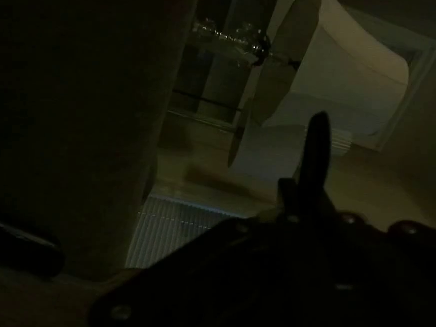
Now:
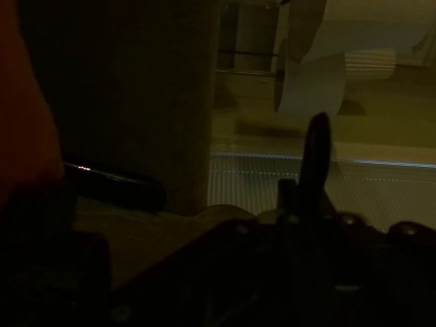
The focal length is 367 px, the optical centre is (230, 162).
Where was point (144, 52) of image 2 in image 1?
[74, 90]
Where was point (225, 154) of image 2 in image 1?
[168, 199]
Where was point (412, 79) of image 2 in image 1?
[364, 160]
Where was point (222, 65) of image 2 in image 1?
[186, 108]
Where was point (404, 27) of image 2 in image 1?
[364, 115]
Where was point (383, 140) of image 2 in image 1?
hidden
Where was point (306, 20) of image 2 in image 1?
[273, 86]
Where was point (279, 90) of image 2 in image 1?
[236, 147]
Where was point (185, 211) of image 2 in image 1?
[92, 276]
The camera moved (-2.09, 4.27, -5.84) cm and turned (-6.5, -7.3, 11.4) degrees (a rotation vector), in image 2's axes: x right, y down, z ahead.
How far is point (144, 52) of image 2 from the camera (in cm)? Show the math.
Same point in image 1: (74, 90)
Lens distortion: small
Corrected for the turn = (74, 90) rotated by (6.5, 7.3, -11.4) degrees = (109, 78)
Disparity in x = 109 - 144 = -35 px
Pixels from centre = 109 - 230 = -121 px
Depth = (focal length · move right - pixels from centre · move ahead) / disparity = (367 · (-2.09) - (-121) · (-5.84)) / (-35) = (-767.03 - 706.64) / (-35) = -1473.67 / (-35) = 42.1 cm
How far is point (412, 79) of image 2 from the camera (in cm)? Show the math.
Same point in image 1: (364, 160)
Lens distortion: small
Corrected for the turn = (364, 160) rotated by (6.5, 7.3, -11.4) degrees = (414, 84)
Disparity in y = 84 - 79 = 5 px, too small to triangulate
Estimated depth ≈ 234.5 cm
